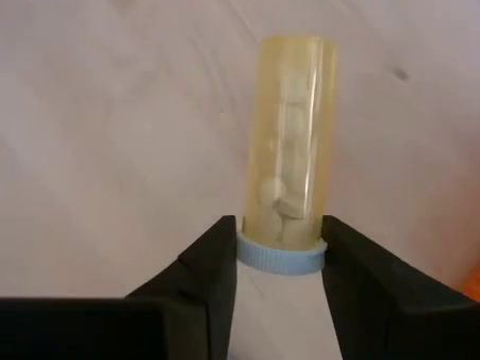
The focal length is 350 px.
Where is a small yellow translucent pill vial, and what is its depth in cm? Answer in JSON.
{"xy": [291, 194], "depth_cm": 9.3}
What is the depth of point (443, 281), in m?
0.18
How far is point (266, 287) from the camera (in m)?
0.19
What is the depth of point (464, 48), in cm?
17.0
